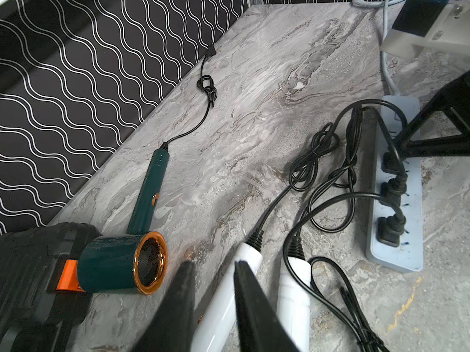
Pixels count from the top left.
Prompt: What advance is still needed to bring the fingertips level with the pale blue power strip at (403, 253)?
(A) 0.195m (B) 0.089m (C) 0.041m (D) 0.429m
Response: B

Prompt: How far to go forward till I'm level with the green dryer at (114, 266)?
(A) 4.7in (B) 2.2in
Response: A

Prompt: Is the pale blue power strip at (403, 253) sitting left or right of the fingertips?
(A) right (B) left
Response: A

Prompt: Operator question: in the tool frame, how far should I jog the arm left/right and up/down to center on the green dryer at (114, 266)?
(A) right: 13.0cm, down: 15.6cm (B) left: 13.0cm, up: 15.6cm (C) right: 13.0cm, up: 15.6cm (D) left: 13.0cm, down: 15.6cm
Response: D

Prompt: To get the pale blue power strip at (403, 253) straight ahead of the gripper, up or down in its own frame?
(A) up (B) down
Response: B

